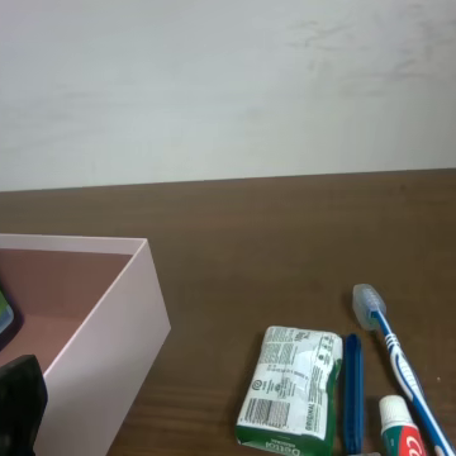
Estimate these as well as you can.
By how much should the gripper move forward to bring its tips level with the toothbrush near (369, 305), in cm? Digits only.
19.9
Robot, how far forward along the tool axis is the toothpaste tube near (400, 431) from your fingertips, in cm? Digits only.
9.0
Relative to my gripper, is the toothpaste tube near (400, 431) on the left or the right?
right
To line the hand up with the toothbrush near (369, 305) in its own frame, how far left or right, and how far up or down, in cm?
right by 10.0 / down by 12.1
